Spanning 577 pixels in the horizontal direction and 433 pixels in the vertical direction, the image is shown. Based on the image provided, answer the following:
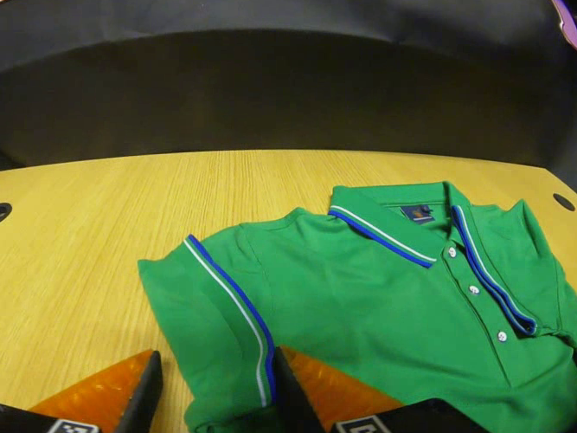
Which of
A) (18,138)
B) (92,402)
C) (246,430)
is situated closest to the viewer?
(92,402)

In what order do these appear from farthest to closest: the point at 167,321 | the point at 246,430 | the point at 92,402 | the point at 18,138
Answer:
the point at 18,138, the point at 167,321, the point at 246,430, the point at 92,402

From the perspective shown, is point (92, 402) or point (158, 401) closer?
point (92, 402)

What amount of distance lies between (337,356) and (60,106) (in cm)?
36.0

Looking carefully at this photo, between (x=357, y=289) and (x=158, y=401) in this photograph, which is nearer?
(x=158, y=401)

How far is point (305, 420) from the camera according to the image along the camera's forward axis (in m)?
0.076

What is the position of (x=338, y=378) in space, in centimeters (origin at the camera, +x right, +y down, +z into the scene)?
(2.8, 8.1, 10.5)

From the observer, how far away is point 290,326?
0.480 ft

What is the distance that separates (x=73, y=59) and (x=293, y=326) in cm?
33.5

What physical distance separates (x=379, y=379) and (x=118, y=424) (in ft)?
0.427

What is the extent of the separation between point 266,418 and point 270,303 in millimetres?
76

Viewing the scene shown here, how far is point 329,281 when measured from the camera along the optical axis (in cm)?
17.3

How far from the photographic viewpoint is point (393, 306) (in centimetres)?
16.2

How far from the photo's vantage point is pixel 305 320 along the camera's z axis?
0.150 meters

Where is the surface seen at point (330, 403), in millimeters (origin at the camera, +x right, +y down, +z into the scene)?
(22, 80, 84)

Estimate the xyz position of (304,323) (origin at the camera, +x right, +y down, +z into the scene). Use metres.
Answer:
(0.012, 0.069, 0.149)

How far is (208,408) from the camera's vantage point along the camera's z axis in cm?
9.9

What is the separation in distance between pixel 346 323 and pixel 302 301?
31 millimetres

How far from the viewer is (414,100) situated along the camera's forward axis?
0.955ft

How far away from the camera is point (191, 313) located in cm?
14.1

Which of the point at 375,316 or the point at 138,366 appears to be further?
the point at 375,316

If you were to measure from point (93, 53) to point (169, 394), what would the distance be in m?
0.330

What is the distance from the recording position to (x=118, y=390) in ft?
0.247
